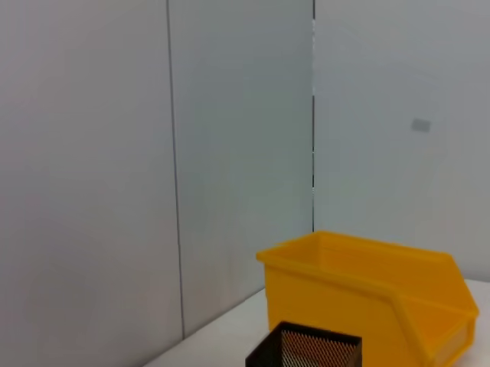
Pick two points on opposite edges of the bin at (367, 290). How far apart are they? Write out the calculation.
True size ≈ 23.5 cm
Edges: (266, 284), (473, 322)
Apparent size = sqrt((473 - 266)^2 + (322 - 284)^2) = 210 px
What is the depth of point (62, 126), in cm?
44.1
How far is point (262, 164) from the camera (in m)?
0.753
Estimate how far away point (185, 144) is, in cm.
58.9
